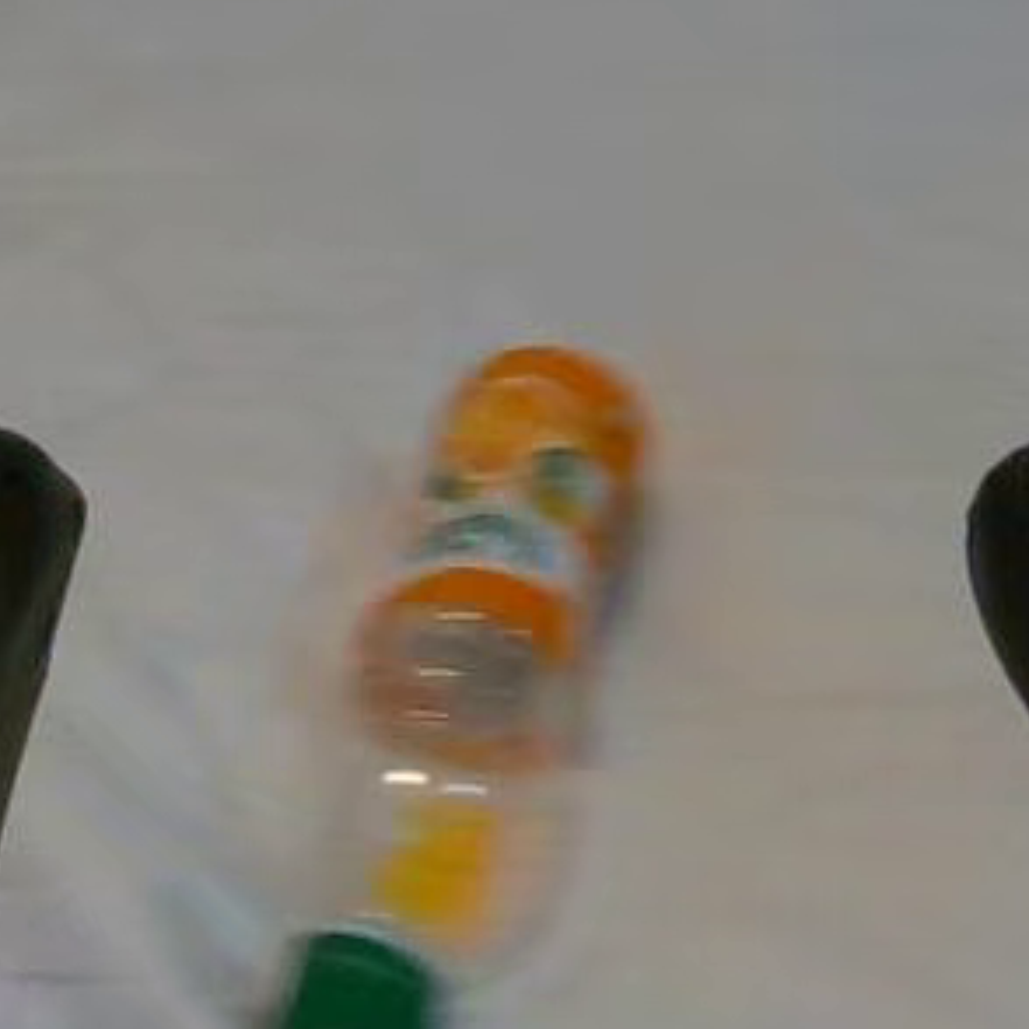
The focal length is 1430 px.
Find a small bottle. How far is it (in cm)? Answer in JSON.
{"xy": [470, 677], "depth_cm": 31.4}
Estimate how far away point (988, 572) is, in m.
0.10
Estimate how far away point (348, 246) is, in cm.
51.7
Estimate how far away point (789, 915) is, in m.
0.29
